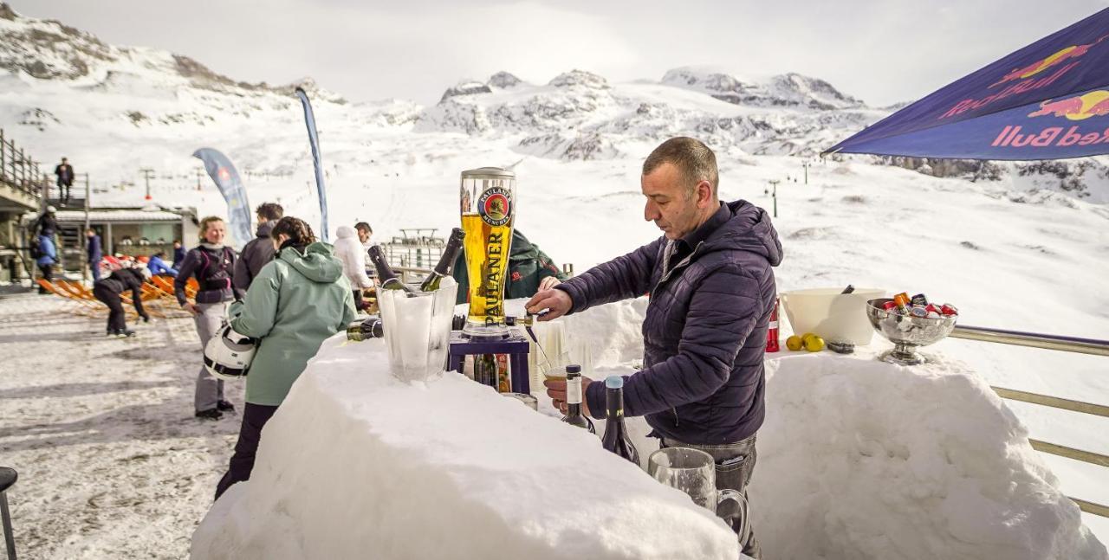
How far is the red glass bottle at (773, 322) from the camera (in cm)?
292.4
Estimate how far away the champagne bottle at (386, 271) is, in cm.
159.4
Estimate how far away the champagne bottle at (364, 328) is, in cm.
167.2
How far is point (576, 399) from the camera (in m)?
1.211
